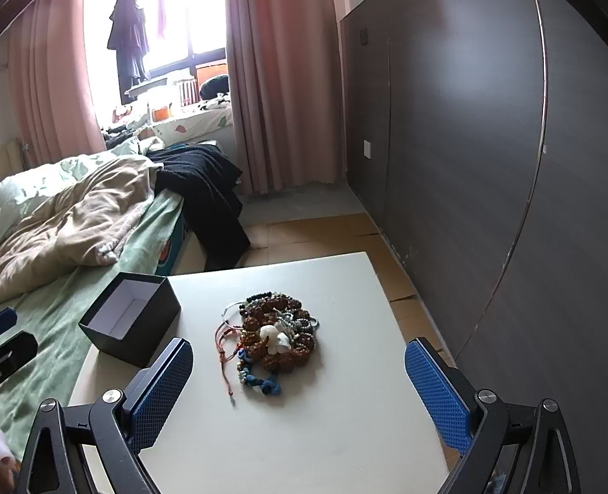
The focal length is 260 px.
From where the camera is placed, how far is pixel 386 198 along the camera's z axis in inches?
45.70

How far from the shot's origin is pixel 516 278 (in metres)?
0.427

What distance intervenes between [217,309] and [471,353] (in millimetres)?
665

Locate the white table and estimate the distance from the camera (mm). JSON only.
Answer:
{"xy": [315, 442], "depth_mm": 192}

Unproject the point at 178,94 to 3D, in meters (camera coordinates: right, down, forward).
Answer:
(-1.139, -1.432, 1.938)

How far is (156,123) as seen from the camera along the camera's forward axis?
1.481 metres

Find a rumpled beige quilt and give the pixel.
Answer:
[63,228]

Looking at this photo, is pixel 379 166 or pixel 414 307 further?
pixel 379 166

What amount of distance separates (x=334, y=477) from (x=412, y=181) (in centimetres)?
92.2

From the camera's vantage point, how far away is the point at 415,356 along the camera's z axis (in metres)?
0.095

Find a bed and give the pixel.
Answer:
[63, 314]

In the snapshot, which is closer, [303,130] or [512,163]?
[512,163]

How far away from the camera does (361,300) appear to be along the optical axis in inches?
13.22

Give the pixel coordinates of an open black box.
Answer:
[131,319]

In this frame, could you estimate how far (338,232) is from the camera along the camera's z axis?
1.324m

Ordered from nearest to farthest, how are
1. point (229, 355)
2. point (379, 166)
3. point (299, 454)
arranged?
point (299, 454) < point (229, 355) < point (379, 166)

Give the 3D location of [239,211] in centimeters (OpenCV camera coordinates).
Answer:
(-31.8, -17.7, 127.8)

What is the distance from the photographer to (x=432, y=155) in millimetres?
720

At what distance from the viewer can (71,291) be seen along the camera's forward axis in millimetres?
387

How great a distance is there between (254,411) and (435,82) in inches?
34.31

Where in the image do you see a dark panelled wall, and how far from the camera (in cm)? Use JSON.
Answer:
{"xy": [485, 143], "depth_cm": 47.0}

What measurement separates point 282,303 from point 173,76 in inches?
77.42
